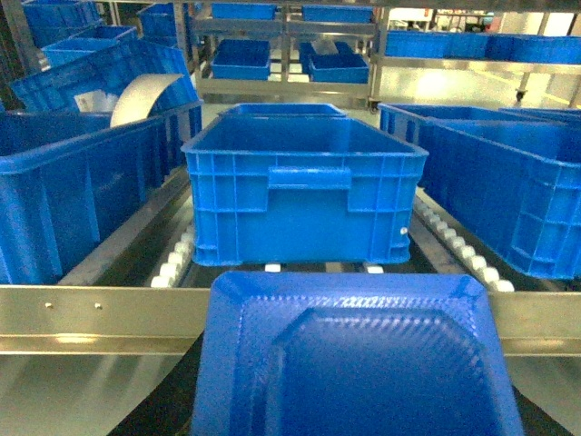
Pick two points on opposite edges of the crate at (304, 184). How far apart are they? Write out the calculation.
True span ~ 29.1 cm
Edge pixels: (192, 185), (417, 183)
Apparent span = sqrt((417 - 192)**2 + (185 - 183)**2) = 225 px
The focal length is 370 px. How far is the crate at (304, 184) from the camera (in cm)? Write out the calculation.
Depth = focal length * true span / apparent span = 370 * 29.1 / 225 = 47.9 cm
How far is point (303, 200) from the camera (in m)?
0.48
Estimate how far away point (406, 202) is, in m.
0.49
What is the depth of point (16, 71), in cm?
96.2
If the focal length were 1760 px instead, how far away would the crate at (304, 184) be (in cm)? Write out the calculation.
Depth = focal length * true span / apparent span = 1760 * 29.1 / 225 = 227.6 cm
